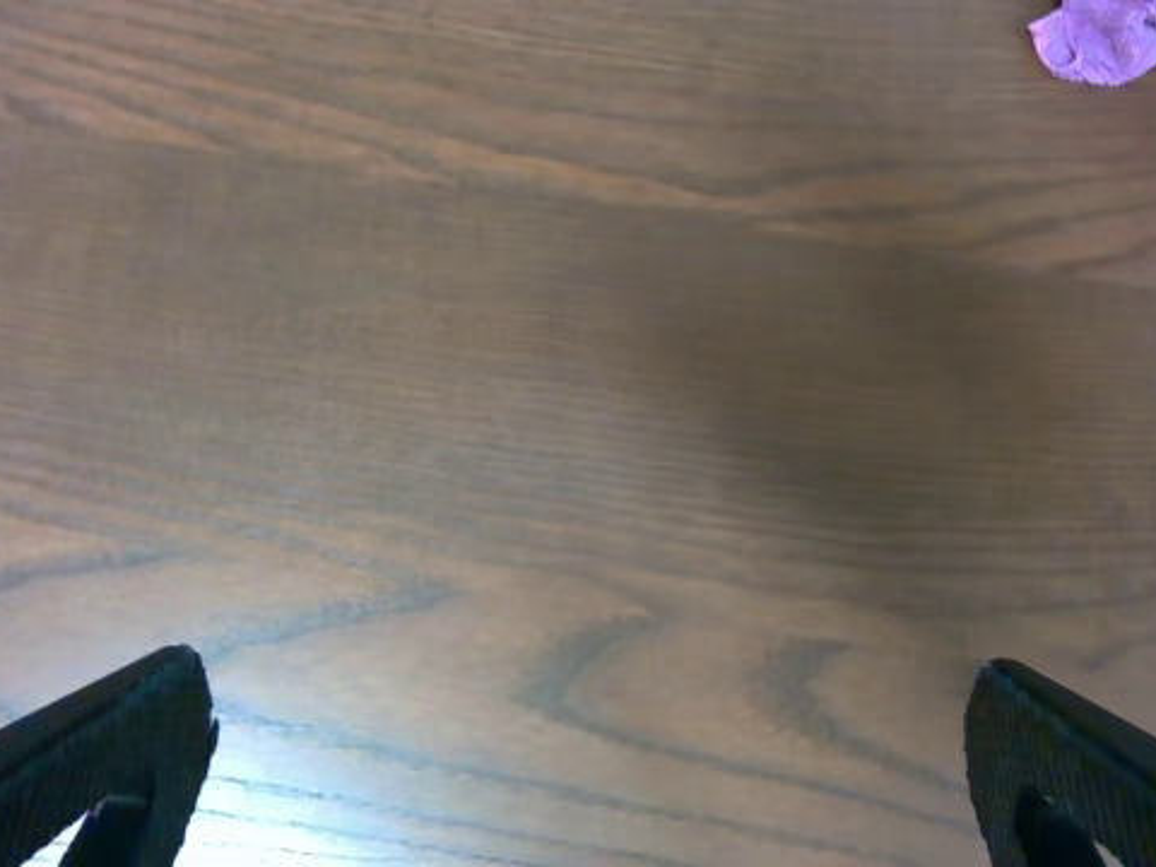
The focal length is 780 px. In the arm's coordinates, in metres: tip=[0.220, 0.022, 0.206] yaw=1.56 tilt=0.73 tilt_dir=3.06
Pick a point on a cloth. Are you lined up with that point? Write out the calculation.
Cloth: at (1104, 39)
Going straight down, the gripper lands at: (547, 684)
Error right in the picture ~ 0.267 m
Error up in the picture ~ 0.301 m
Picture right, in the arm's axes = (cos(yaw), sin(yaw)) = (cos(1.56), sin(1.56)) = (0.011, 1.000)
Picture up, in the arm's axes = (-sin(yaw), cos(yaw)) = (-1.000, 0.011)
Move = error right * picture right + error up * picture up = 0.267 * (0.011, 1.000) + 0.301 * (-1.000, 0.011) = (-0.298, 0.270) m
New position = tip + move = (0.220, 0.022) + (-0.298, 0.270) = (-0.078, 0.292) m
Distance to move = sqrt((-0.298)**2 + 0.270**2) = 0.402 m
Lined up (within 0.02 m)? 0.402 >= 0.02, so no
